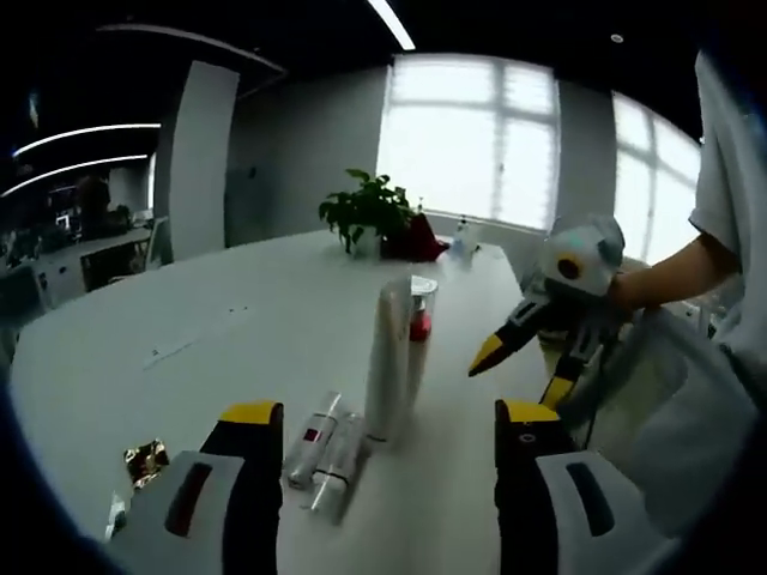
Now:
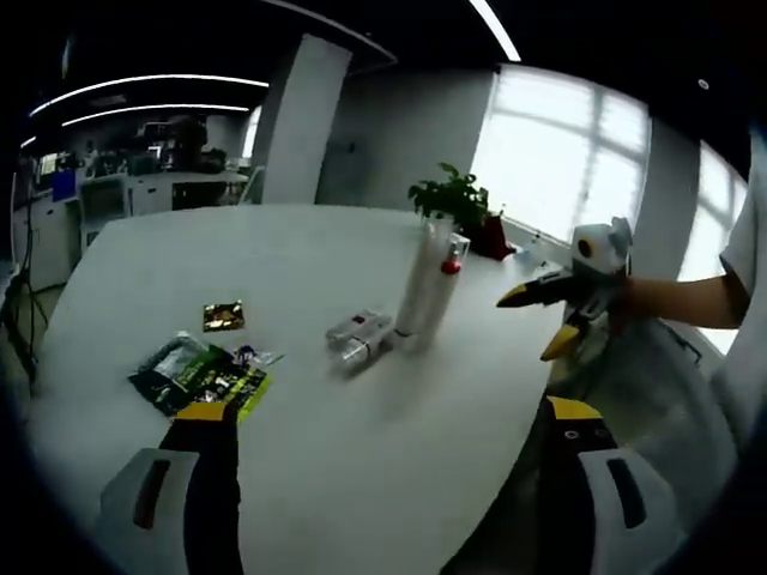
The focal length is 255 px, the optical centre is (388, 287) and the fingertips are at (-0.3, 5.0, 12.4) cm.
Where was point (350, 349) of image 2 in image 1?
[321, 492]
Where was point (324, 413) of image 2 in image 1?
out of view
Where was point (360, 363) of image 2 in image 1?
[341, 497]
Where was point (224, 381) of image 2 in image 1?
out of view
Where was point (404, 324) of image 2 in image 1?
[379, 428]
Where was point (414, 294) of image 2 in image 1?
[384, 383]
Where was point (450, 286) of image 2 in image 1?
[421, 354]
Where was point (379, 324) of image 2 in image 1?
[342, 432]
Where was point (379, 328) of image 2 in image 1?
[345, 440]
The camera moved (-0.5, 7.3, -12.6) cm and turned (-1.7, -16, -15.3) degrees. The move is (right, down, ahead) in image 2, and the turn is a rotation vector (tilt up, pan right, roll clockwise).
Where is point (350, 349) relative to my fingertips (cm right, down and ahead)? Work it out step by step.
Match in image 1: (321, 492)
Lens distortion: too large to triangulate
Estimated depth ≈ 29.7 cm
Right of the camera ≈ -4.6 cm
Down from the camera ≈ 7.5 cm
From the fingertips = (right, down, depth) - fingertips = (-4.6, 7.5, 29.7) - (-0.3, 5.0, 12.4) = (-4.3, 2.5, 17.3) cm
Between the fingers? no
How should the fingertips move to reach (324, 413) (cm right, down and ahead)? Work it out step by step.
Match in image 1: out of view, so can't triangulate
Estimated depth ≈ 23.2 cm
Right of the camera ≈ -6.6 cm
Down from the camera ≈ 12.9 cm
From the fingertips = (right, down, depth) - fingertips = (-6.6, 12.9, 23.2) - (-0.3, 5.0, 12.4) = (-6.3, 7.9, 10.8) cm
Between the fingers? no
